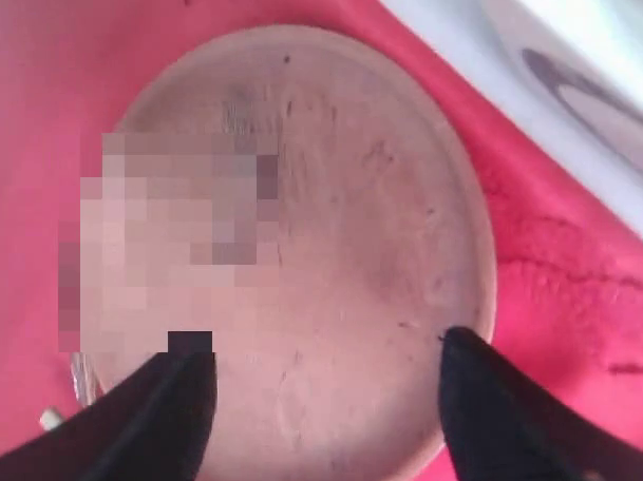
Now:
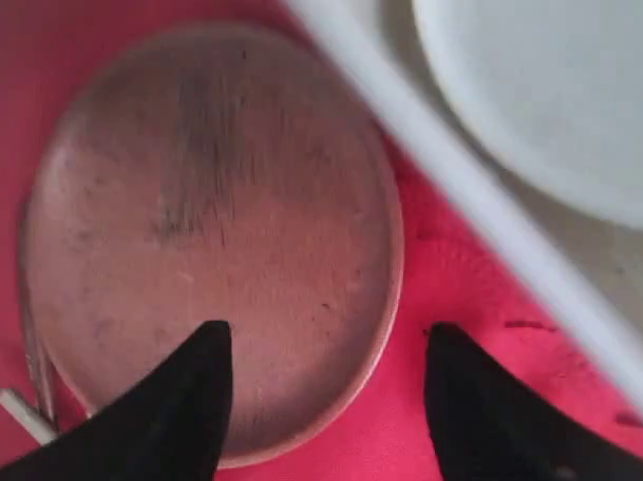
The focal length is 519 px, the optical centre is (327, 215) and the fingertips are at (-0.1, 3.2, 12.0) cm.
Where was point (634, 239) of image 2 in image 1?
out of view
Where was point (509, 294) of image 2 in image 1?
[616, 331]
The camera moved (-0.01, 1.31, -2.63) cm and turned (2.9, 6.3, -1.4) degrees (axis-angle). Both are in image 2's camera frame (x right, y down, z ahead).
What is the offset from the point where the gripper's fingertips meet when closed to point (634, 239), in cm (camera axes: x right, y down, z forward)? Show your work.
Same point in image 1: out of view, so can't triangulate
Depth ~ 14.6 cm
Right of the camera = (x - centre x) * depth / focal length = (634 - 327) * 14.6 / 519 = 8.6 cm
Down from the camera = (y - centre y) * depth / focal length = (239 - 215) * 14.6 / 519 = 0.7 cm
Offset = (right, down, depth) - fingertips = (8.6, 0.7, 14.6) - (-0.1, 3.2, 12.0) = (8.7, -2.5, 2.6) cm
Between the fingers? no
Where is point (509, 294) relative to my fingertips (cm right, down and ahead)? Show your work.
Same point in image 1: (616, 331)
Lens distortion: small
Without the rotation = (616, 331) rotated by (-2.9, -6.3, 1.4) degrees = (545, 358)
Disparity in y = 358 - 294 = 64 px
Pixels from centre = 358 - 215 = 143 px
Depth = (focal length * move down - pixels from centre * move ahead) / disparity = (519 * 1.31 - 143 * (-2.63)) / 64 = (679.89 - (-376.09)) / 64 = 1055.98 / 64 = 16.5 cm
Right of the camera = (x - centre x) * depth / focal length = (509 - 327) * 16.5 / 519 = 5.8 cm
Down from the camera = (y - centre y) * depth / focal length = (294 - 215) * 16.5 / 519 = 2.5 cm
Offset = (right, down, depth) - fingertips = (5.8, 2.5, 16.5) - (-0.1, 3.2, 12.0) = (5.9, -0.7, 4.5) cm
Between the fingers? no
